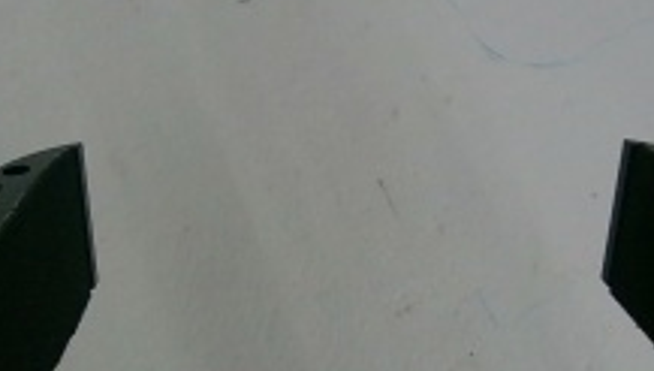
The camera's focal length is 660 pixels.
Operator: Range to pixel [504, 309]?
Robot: 0.238 meters.
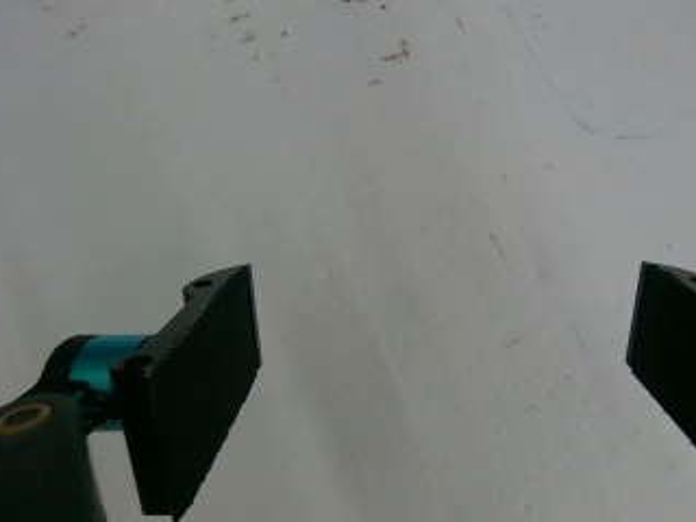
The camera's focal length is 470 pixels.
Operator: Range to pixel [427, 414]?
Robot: 0.182 meters.
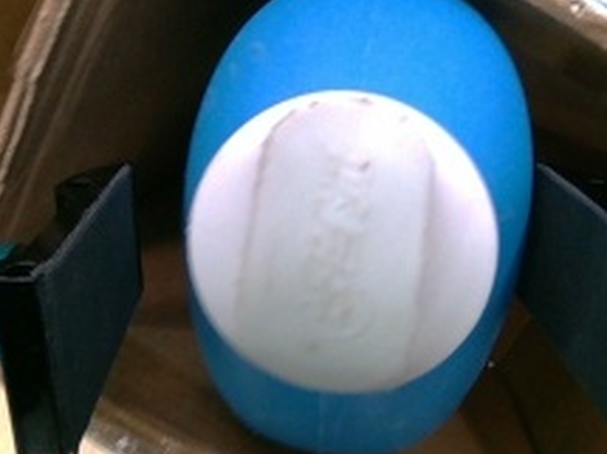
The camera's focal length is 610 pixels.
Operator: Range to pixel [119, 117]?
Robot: 0.136 meters.
